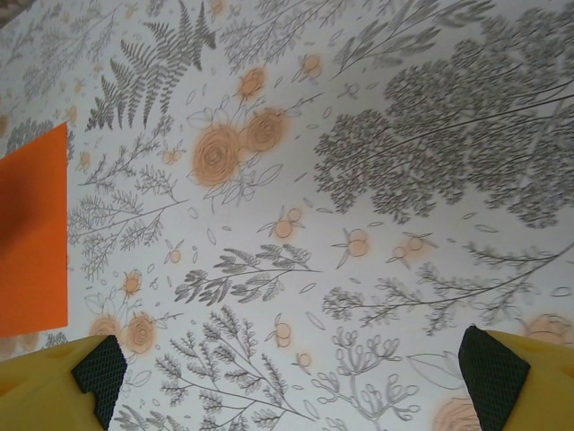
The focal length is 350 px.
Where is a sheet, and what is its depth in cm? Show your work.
Pixel: (31, 233)
Edge pixels: (34, 140), (34, 332)
Size in the image = 332 − 140 = 192 px
Real size ≈ 19.6 cm
Depth = focal length × real size / size in the image = 350 × 19.6 / 192 = 35.7 cm
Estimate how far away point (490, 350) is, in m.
0.081
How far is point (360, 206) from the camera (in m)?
0.195
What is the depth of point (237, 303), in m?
0.223
